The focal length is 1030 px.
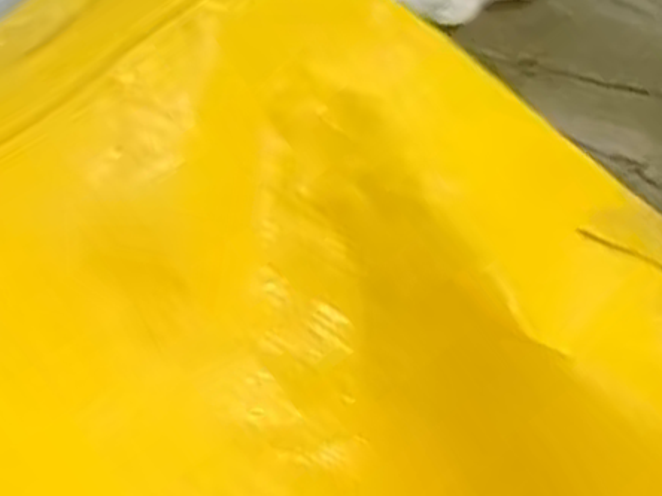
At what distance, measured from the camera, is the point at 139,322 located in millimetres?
365

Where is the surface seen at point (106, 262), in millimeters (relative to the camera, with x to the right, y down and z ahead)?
(-76, 5, 368)

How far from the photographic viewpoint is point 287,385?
38.1 cm

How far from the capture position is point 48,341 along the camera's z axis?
1.132ft

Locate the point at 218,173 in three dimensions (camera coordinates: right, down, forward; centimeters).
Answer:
(-4.2, -2.8, 40.3)

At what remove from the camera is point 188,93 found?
413 mm

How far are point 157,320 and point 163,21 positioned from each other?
127 mm

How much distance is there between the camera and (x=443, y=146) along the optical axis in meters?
0.433

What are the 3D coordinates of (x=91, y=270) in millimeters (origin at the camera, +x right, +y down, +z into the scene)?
(-80, 8, 364)

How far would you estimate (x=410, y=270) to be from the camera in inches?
15.94

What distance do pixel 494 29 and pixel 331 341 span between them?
0.253 metres

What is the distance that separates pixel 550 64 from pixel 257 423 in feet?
0.929

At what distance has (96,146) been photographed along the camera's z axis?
1.260 feet

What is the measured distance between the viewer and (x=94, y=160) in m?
0.382

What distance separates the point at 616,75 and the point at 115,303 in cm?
31.2

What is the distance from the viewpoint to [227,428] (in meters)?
0.366

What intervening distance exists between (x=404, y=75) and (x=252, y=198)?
97mm
